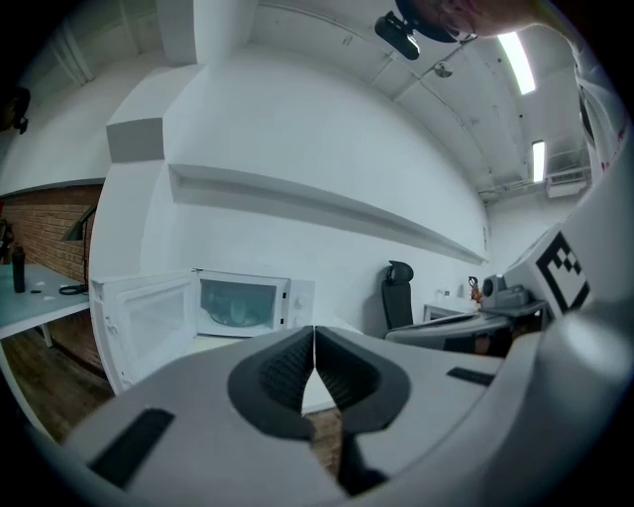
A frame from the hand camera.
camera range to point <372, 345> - 74 mm
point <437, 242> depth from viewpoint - 1446 mm
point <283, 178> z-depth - 674 mm
